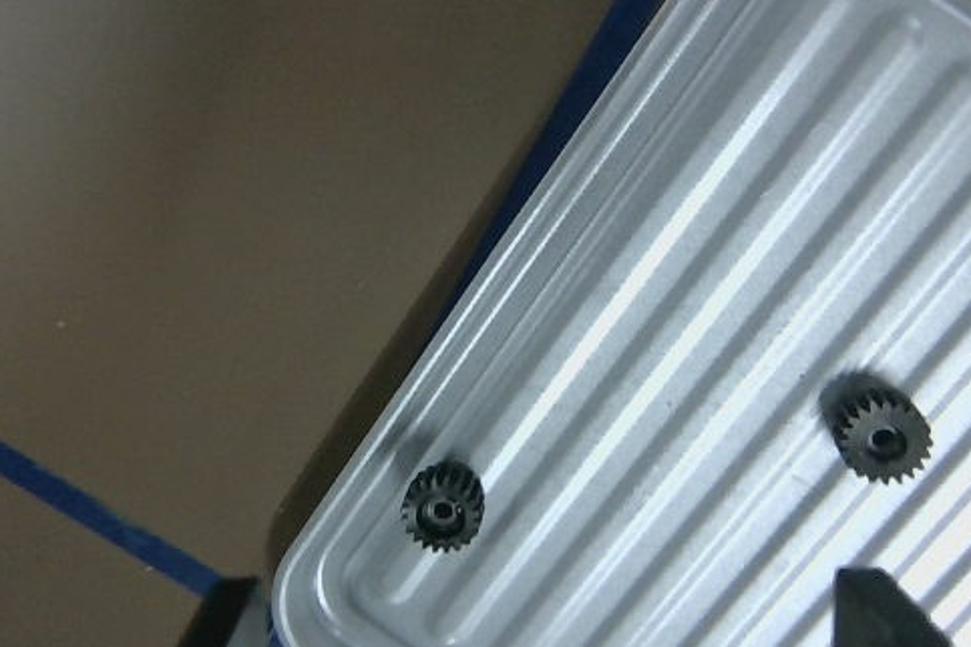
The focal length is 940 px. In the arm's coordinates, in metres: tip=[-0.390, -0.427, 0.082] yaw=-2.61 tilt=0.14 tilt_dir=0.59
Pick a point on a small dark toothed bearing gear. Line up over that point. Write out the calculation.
Small dark toothed bearing gear: pixel (445, 495)
Spot straight below the gripper: (568, 432)
Error right in the image ≈ -0.032 m
Error up in the image ≈ -0.015 m
Image right, in the arm's axes = (cos(yaw), sin(yaw)) = (cos(-2.61), sin(-2.61)) = (-0.862, -0.507)
Image up, in the arm's axes = (-sin(yaw), cos(yaw)) = (0.507, -0.862)
Move = error right * image right + error up * image up = -0.032 * (-0.862, -0.507) + (-0.015) * (0.507, -0.862) = (0.020, 0.029) m
Target = tip + move = (-0.390, -0.427) + (0.020, 0.029) = (-0.370, -0.398) m
Distance to move = sqrt(0.020^2 + 0.029^2) = 0.035 m
Lined up before the move (within 0.02 m)? 0.035 >= 0.02, so no
